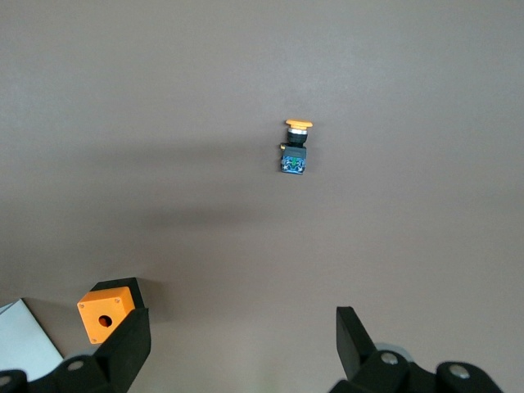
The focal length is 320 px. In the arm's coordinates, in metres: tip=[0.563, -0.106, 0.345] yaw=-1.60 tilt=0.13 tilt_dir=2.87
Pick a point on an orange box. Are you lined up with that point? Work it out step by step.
Orange box: at (104, 307)
Spot straight below the gripper: (261, 182)
Offset right in the picture: about -0.246 m
Offset up in the picture: about -0.185 m
Picture right, in the arm's axes = (cos(yaw), sin(yaw)) = (cos(-1.60), sin(-1.60)) = (-0.029, -1.000)
Picture up, in the arm's axes = (-sin(yaw), cos(yaw)) = (1.000, -0.029)
Move = offset right * picture right + offset up * picture up = -0.246 * (-0.029, -1.000) + (-0.185) * (1.000, -0.029) = (-0.178, 0.251) m
Goal = tip + move = (0.563, -0.106) + (-0.178, 0.251) = (0.385, 0.145) m
Distance to move = sqrt((-0.178)^2 + 0.251^2) = 0.308 m
Lined up (within 0.02 m)? 0.308 >= 0.02, so no
